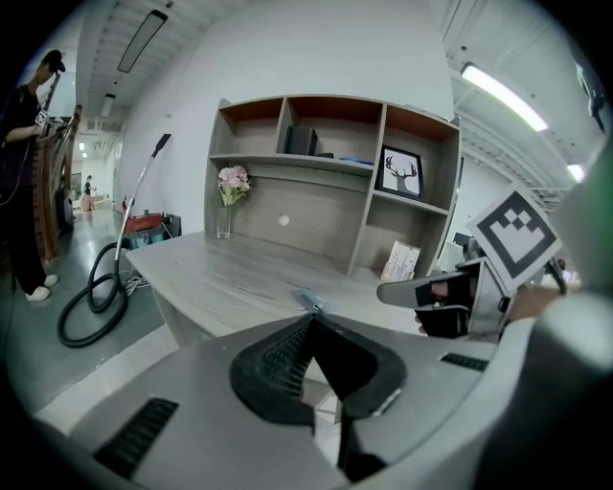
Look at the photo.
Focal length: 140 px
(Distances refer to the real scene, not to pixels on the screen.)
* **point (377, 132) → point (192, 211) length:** 110.4 centimetres
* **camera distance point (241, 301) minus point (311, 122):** -20.2 centimetres
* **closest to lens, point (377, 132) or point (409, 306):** point (409, 306)
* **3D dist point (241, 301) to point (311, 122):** 64.0 centimetres
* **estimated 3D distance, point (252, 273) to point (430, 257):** 54.1 centimetres
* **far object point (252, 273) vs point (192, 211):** point (192, 211)
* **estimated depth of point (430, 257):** 38.1 centimetres
